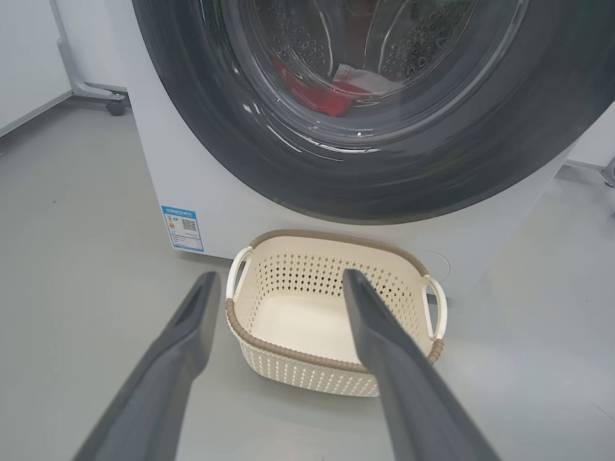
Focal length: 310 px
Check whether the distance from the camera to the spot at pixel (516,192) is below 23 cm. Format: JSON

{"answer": false}

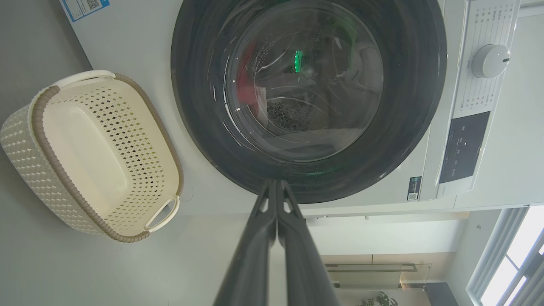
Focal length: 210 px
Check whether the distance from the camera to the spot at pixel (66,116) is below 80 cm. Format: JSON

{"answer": true}

